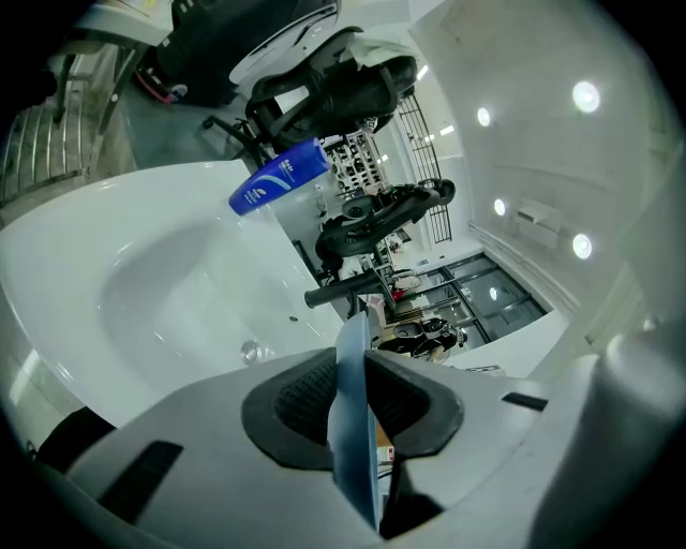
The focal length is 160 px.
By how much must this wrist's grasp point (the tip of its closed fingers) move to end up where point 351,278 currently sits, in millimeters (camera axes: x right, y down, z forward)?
(2, -40, 247)

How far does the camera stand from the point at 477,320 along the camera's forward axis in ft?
11.693

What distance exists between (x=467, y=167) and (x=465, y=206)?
1442 millimetres

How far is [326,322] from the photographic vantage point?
43.4 cm

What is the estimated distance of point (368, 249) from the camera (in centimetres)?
82.0

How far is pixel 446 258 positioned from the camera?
17.902ft

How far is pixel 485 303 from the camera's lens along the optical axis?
3.799 meters

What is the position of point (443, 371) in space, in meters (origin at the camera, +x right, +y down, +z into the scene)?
(0.048, 0.050, 0.066)

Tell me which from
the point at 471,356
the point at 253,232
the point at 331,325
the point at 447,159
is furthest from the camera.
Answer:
the point at 447,159

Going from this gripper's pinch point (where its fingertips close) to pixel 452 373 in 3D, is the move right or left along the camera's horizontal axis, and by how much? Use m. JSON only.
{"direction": "right", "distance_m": 0.044}

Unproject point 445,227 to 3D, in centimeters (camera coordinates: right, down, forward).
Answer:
(390.0, -175.9, 568.3)

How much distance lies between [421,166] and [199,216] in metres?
6.376

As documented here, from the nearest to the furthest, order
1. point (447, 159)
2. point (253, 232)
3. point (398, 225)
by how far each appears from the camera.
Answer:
point (253, 232)
point (398, 225)
point (447, 159)

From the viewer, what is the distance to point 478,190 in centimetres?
440.9

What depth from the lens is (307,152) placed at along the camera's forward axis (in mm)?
189

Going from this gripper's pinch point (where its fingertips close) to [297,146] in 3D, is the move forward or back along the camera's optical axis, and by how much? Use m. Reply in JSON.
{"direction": "forward", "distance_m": 0.078}

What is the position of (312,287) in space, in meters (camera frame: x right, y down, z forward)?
(-0.088, 0.041, 0.414)

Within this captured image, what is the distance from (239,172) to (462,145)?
6853 mm

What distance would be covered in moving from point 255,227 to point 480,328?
5.052 metres

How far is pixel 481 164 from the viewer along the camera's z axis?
3.700m

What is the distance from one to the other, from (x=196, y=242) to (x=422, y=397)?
0.291m

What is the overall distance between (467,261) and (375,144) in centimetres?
526.5

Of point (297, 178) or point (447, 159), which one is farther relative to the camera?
point (447, 159)

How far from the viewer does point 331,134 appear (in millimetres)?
752

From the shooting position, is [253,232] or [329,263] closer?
[253,232]

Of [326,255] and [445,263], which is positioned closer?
[326,255]

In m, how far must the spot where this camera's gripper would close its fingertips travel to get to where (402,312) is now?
5.133
